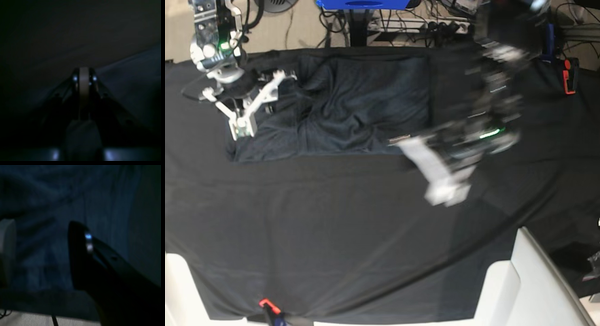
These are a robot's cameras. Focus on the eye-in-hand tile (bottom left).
1. Compute the depth of the spot at column 41, row 194 in camera coordinates. Report lengths in mm.
Roughly 173 millimetres.
2. Compute the depth of the spot at column 58, row 234 in camera coordinates. Report lengths in mm.
Roughly 185 millimetres.
3. Compute the depth of the bluish shirt fabric at column 42, row 183 in camera coordinates. Report lengths in mm.
Roughly 171 millimetres.
4. Compute the depth of the spot at column 111, row 180 in camera coordinates. Report lengths in mm.
Roughly 199 millimetres.
